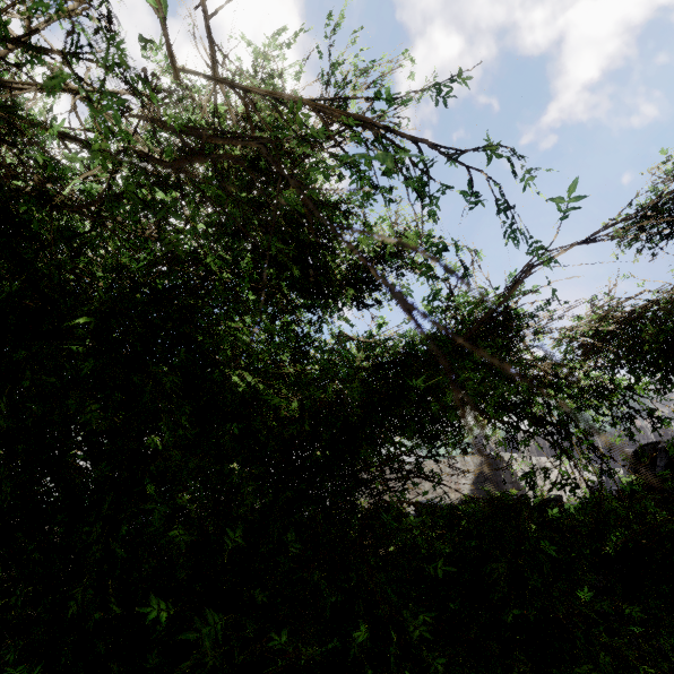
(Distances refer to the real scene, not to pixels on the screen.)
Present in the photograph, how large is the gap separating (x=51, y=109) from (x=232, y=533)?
6.05 ft

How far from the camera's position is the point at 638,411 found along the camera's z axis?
10.9 feet

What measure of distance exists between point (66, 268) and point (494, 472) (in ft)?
98.0

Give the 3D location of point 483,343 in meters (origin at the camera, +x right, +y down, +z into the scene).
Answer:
(0.91, 0.04, 2.27)

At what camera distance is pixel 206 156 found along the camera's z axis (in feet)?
3.40

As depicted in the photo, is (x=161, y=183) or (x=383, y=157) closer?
(x=383, y=157)

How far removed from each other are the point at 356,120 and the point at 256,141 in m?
0.69

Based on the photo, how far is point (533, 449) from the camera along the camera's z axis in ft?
156

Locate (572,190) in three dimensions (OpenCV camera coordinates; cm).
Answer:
(134, -83, 210)

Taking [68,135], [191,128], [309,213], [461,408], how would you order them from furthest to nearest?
[68,135] → [191,128] → [309,213] → [461,408]

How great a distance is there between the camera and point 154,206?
1.21 meters

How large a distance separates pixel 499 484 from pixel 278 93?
97.7 feet

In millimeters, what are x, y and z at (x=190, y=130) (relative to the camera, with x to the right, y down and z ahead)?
(-473, -664, 1181)

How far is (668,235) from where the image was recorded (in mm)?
6502

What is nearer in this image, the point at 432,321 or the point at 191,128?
the point at 432,321

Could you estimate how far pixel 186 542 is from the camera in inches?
161

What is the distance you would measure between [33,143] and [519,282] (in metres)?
2.65

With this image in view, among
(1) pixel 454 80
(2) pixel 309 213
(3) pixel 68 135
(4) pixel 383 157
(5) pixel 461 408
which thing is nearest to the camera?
(5) pixel 461 408

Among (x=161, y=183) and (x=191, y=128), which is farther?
(x=161, y=183)

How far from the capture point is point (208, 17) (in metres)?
1.30

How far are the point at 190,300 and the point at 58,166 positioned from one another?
3.22ft

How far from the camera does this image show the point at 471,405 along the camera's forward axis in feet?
0.95

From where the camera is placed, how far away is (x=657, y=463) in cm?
909
